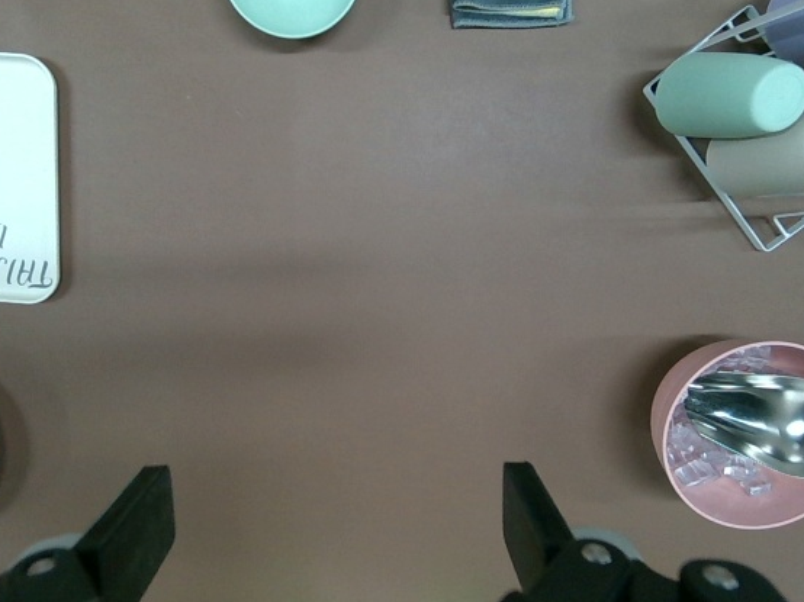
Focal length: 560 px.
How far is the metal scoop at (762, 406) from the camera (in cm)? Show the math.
Physical size ≈ 9.3 cm
Opposite edges: (759, 462), (764, 375)
Size in pixels = √((764 - 759)² + (462 - 375)²) = 87 px
Depth = focal length · physical size / size in pixels = 560 · 9.3 / 87 = 59.9 cm
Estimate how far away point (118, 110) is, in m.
0.594
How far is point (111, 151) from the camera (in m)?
0.600
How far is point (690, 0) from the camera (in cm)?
57.3
